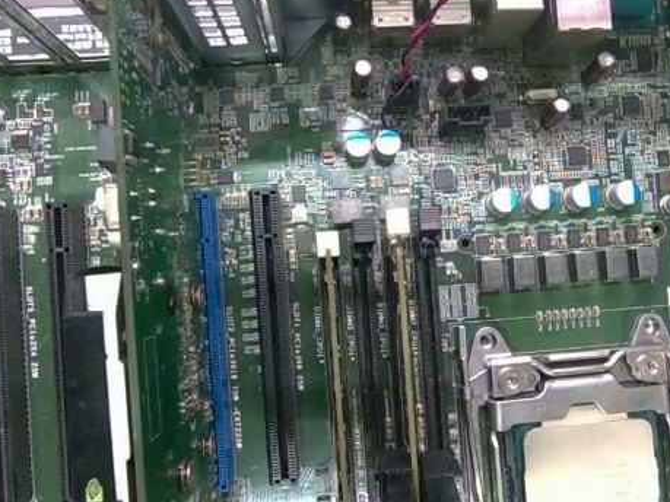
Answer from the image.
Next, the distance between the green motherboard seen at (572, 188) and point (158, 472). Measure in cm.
14.3 centimeters
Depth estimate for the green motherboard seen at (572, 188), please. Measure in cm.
18.0 centimeters
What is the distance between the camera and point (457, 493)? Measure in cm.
13.3 centimeters
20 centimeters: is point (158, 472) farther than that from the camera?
no
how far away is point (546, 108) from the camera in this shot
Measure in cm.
18.5 centimeters
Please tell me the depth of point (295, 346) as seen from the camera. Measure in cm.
18.5 centimeters
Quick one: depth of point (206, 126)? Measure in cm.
18.9 centimeters
